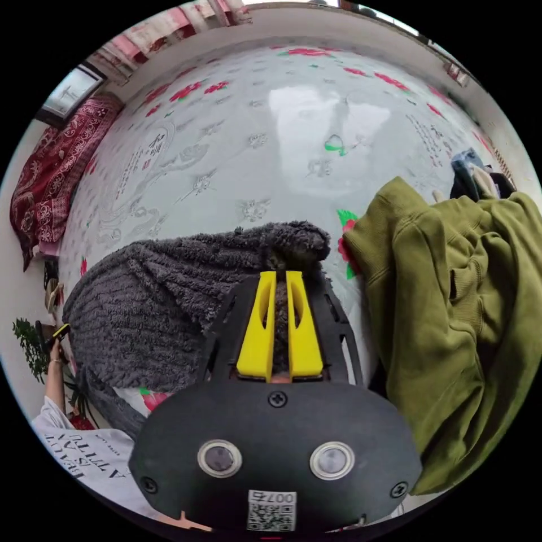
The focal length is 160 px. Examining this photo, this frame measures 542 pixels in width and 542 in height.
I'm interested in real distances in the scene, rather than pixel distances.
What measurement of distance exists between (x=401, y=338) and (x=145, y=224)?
460 mm

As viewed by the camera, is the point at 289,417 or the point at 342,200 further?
the point at 342,200

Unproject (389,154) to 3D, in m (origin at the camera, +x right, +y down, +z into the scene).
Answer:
(0.222, -0.229, 0.193)

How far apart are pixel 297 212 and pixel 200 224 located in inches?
6.18

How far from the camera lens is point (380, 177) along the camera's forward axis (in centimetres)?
19.7

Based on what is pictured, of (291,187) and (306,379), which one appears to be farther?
(291,187)

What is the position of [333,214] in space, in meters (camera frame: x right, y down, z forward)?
(0.089, -0.088, 0.208)

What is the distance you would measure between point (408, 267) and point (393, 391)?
155 mm

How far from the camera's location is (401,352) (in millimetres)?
125

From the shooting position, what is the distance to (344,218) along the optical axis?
206 millimetres

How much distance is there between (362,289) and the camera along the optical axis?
0.20 m

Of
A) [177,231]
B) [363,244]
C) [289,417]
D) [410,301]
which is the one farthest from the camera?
[177,231]

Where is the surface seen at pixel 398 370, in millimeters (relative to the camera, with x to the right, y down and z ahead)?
(144, 107, 126)

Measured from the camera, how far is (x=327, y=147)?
21.1cm

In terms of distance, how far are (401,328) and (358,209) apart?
171 millimetres

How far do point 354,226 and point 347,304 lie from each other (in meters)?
0.11

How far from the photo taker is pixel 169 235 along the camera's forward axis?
248 mm

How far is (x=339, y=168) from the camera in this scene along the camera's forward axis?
208 mm

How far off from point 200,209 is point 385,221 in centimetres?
27.5

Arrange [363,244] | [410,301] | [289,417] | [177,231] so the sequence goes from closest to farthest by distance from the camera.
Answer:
[289,417] → [410,301] → [363,244] → [177,231]

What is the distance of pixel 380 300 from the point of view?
160 millimetres

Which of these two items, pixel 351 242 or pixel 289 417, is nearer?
pixel 289 417

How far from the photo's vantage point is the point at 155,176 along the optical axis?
0.874 ft
